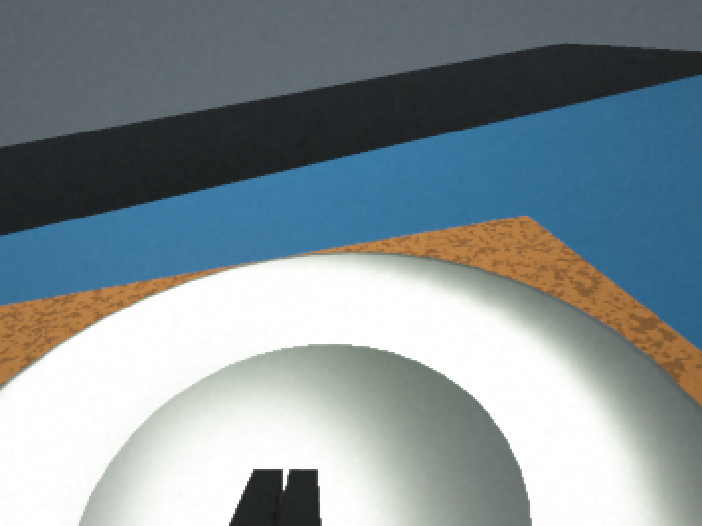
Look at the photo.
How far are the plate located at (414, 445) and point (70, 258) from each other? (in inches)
10.7 in

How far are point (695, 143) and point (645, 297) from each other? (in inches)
9.7 in

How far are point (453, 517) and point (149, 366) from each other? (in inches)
5.2 in

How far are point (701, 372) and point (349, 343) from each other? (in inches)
5.2 in

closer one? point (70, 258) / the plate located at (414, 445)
the plate located at (414, 445)

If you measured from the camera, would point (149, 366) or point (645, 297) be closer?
point (149, 366)

